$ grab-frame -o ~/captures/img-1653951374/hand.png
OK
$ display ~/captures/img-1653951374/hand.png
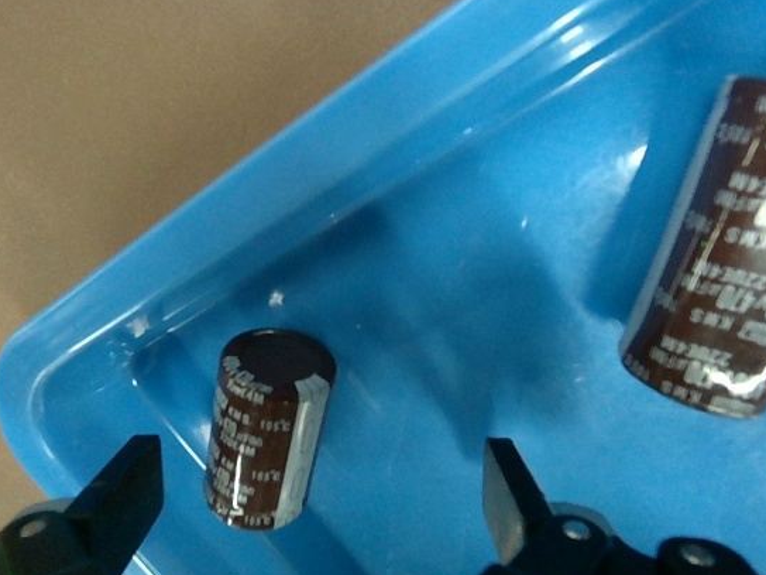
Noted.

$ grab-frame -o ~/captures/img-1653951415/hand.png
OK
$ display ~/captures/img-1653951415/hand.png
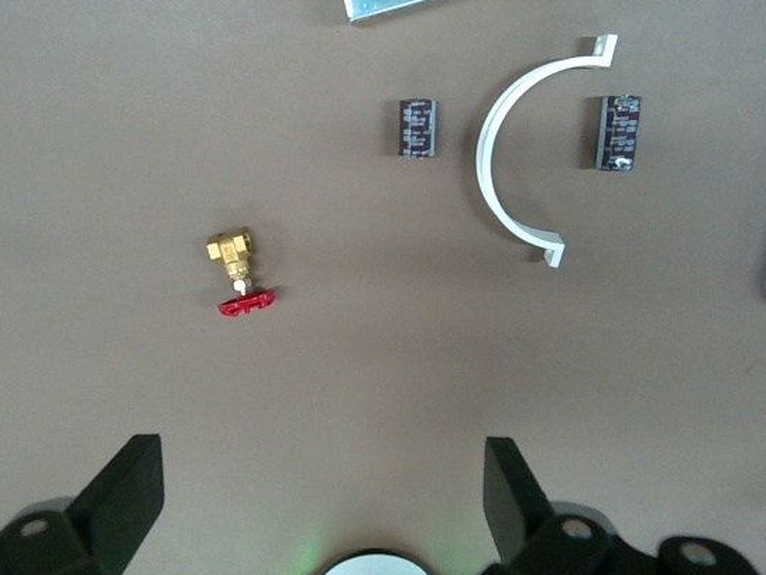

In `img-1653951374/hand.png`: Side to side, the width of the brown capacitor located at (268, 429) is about 1 inch.
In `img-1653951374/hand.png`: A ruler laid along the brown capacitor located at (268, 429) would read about 2 inches.
